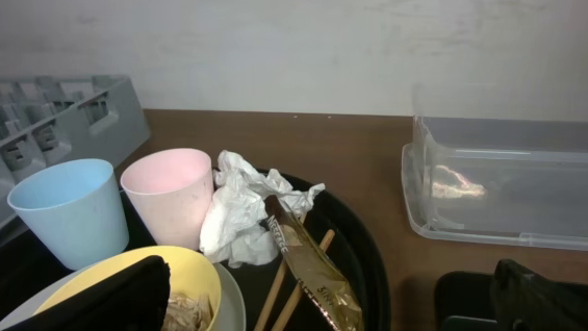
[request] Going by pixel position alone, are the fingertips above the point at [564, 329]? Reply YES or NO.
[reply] YES.
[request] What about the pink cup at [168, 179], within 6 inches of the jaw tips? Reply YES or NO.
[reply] NO.
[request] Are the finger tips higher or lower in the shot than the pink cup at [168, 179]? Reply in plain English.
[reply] The finger tips are lower in the shot.
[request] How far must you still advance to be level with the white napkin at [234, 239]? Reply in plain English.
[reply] Something like 7.0 inches.
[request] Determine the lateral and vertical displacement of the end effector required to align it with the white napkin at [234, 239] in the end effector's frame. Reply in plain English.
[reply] Go 3.4 inches to the left and 5.3 inches down.
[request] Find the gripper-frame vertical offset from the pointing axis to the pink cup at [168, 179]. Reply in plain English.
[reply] The gripper's vertical error to the pink cup at [168, 179], expressed in its own frame, is 3.7 inches down.
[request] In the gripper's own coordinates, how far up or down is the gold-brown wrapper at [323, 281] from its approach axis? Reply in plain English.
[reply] You need 5.3 inches down.
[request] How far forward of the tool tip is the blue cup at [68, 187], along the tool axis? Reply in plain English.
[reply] 8.0 inches along the approach axis.
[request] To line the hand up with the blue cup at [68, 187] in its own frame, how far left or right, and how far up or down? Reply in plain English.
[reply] To line the gripper up with the blue cup at [68, 187] in its own frame, it should move 9.9 inches to the left and 3.7 inches down.
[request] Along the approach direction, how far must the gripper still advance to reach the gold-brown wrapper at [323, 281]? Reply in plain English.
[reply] 5.0 inches or so.
